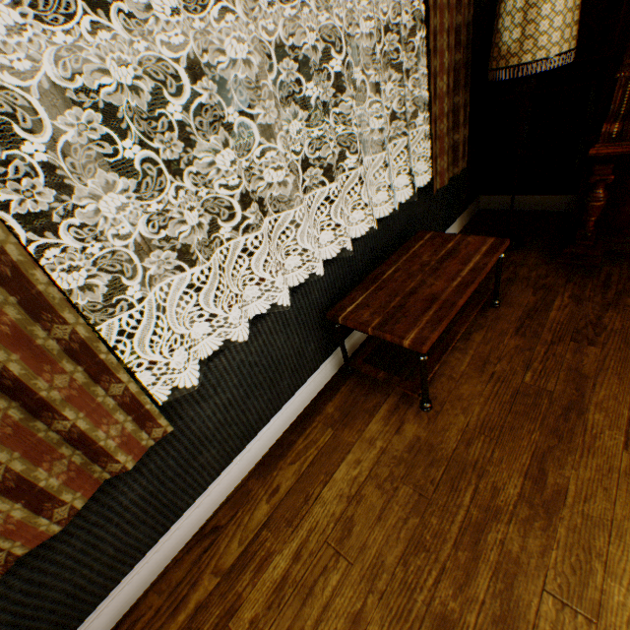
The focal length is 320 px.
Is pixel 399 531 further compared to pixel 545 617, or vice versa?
pixel 399 531

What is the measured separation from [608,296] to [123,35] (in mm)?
3058

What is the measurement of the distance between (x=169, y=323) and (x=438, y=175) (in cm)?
237

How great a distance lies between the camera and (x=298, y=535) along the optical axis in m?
1.52

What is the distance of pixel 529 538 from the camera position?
4.28 ft

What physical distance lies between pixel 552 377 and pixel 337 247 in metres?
1.51

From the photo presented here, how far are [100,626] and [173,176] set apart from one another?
6.71 feet

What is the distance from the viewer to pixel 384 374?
1.99 meters

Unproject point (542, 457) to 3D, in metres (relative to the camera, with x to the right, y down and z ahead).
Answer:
(1.11, 0.69, 1.53)

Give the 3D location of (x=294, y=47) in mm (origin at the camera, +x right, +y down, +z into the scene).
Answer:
(-118, -1569, 1850)

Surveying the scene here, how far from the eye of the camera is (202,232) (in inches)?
290

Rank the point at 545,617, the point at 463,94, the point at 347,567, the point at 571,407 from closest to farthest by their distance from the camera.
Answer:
the point at 545,617 → the point at 347,567 → the point at 571,407 → the point at 463,94

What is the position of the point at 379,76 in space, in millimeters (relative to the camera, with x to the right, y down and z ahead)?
(4756, -17607, 23234)

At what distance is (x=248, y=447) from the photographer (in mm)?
1803

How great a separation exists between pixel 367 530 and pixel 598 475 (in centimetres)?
107

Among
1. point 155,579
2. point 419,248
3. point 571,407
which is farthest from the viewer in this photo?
point 419,248

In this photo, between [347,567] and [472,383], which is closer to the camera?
[347,567]

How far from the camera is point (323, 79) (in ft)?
64.6

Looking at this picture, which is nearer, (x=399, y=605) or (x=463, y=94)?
(x=399, y=605)

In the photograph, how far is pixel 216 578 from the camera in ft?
4.80

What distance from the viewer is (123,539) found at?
136cm

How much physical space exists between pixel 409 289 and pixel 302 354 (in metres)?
0.77

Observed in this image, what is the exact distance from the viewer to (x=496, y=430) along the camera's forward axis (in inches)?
66.2
